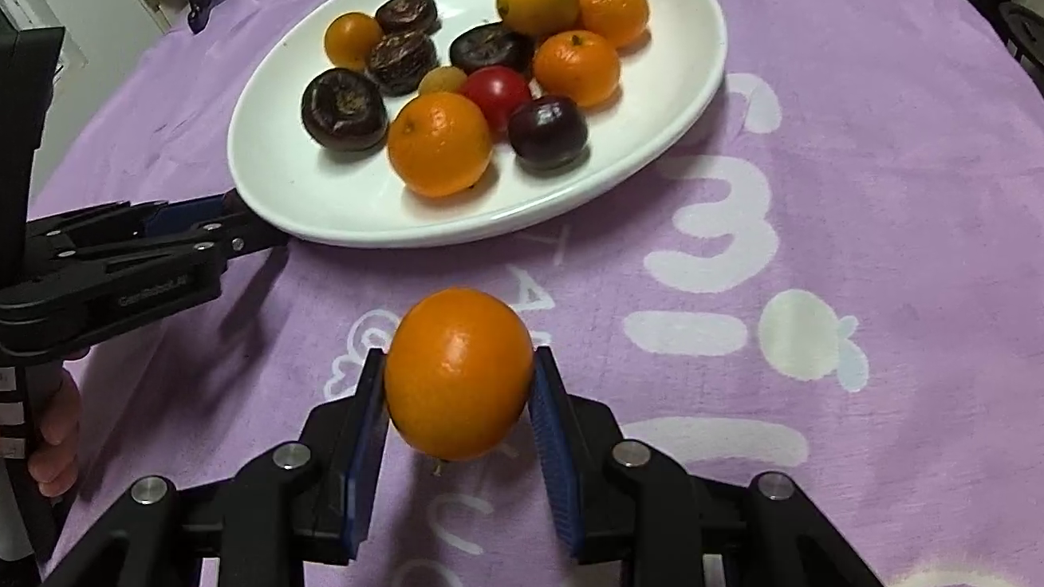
Operator: Suppose the orange at <458, 360> and the dark fruit at <343, 112> were aligned directly in front of the lens, one behind the other. Which would be hidden, the orange at <458, 360> or the dark fruit at <343, 112>?
A. the dark fruit
B. the orange
Robot: A.
Operator: If one sentence says the dark fruit at <343, 112> is not left of centre and another says the dark fruit at <343, 112> is not right of centre, which sentence is correct, the first or the second?
A. the second
B. the first
Robot: A.
Operator: Turning the photo upside down by spinning it 180 degrees, on which side would the white oval plate at <321, 198> appear, left or right?
A. right
B. left
Robot: A.
Operator: If a cord tied at the lens exactly reached the orange at <458, 360>, would it be too short for the dark fruit at <343, 112>?
A. yes
B. no
Robot: A.
